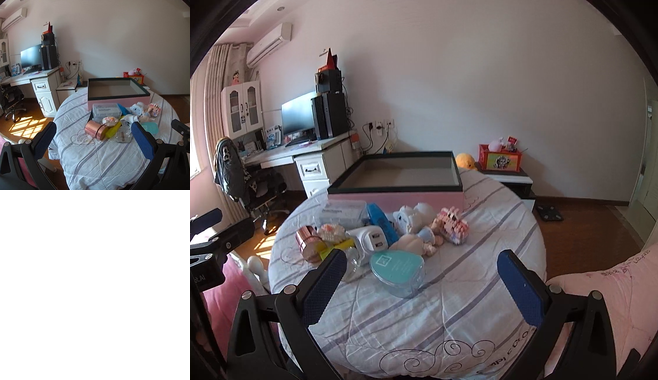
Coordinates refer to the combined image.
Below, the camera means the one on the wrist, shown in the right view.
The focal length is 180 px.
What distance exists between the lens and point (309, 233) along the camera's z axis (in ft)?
0.81

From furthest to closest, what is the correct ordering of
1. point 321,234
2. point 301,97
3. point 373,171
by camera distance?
point 301,97
point 373,171
point 321,234

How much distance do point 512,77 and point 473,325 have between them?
5.434 feet

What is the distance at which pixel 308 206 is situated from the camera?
1.287 feet

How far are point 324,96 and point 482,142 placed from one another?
4.411 feet

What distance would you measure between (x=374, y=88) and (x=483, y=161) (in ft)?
3.62

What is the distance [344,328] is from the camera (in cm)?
15.5

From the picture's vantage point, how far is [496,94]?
1.21 meters

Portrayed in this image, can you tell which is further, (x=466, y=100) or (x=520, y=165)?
(x=520, y=165)

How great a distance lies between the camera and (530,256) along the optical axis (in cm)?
23.1

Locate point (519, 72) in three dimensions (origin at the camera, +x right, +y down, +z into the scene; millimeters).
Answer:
(833, -1076, 1061)

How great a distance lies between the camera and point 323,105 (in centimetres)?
109.0

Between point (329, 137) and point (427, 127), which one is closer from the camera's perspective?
point (329, 137)

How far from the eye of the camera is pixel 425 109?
135.9cm

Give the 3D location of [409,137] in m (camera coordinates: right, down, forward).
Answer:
(-0.093, -0.542, 1.493)

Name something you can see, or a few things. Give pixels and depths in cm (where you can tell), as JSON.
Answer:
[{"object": "pink bed", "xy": [605, 292]}, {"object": "red toy box", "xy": [500, 157], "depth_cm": 127.1}, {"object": "brick-built toy", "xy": [453, 225], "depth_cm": 25.6}, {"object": "striped cloth", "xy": [453, 306], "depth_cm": 18.2}, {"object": "teal heart-shaped box", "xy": [397, 267], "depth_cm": 20.3}, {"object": "white USB charger", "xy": [371, 238], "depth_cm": 22.9}]

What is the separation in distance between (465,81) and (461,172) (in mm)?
1135

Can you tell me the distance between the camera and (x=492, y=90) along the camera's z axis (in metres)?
1.20
